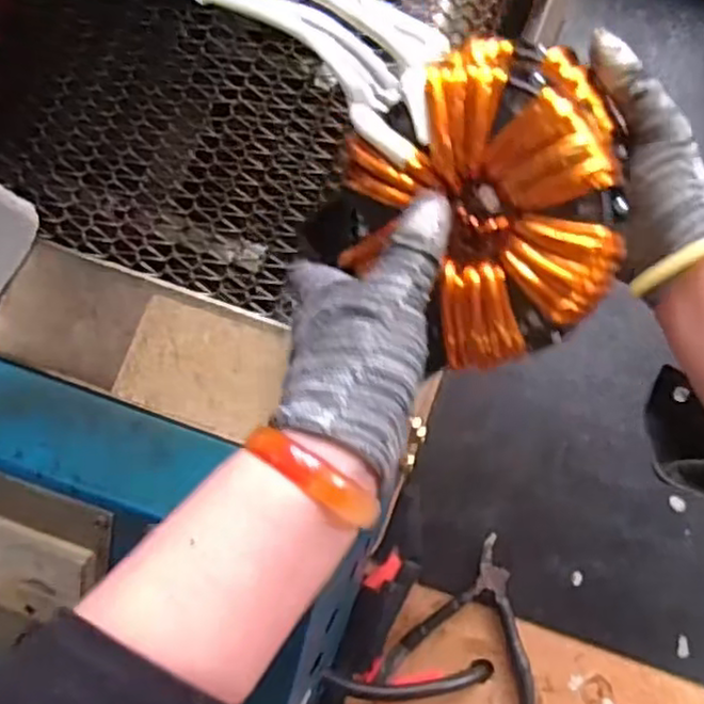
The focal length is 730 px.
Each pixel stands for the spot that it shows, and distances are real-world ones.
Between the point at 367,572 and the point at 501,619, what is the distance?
118 millimetres

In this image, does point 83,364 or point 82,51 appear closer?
point 83,364

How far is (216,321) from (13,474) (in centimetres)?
13.8

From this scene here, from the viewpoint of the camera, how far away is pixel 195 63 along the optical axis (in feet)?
1.60

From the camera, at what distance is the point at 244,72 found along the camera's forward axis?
47.8 centimetres

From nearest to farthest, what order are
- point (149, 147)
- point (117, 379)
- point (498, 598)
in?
point (117, 379) < point (149, 147) < point (498, 598)

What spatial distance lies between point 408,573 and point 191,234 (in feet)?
1.07

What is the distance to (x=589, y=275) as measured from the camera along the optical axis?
30.9cm

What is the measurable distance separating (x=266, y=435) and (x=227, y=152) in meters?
0.24

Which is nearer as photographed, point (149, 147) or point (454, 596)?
point (149, 147)

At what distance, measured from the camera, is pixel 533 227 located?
311 mm

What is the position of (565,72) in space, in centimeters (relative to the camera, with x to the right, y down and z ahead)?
(10.6, -13.6, 34.9)

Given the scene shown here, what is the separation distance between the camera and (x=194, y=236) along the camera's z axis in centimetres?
46.7

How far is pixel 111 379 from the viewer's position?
1.411 feet

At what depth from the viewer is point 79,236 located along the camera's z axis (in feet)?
1.56

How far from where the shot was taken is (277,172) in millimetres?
466

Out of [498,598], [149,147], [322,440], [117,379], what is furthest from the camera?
[498,598]

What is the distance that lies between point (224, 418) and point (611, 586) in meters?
0.36

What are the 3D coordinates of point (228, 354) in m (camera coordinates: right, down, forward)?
(-0.065, 0.002, 0.420)

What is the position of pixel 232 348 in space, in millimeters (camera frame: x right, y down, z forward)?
(-64, -1, 420)

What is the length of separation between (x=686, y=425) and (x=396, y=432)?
186 mm

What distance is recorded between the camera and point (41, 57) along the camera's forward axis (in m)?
0.51
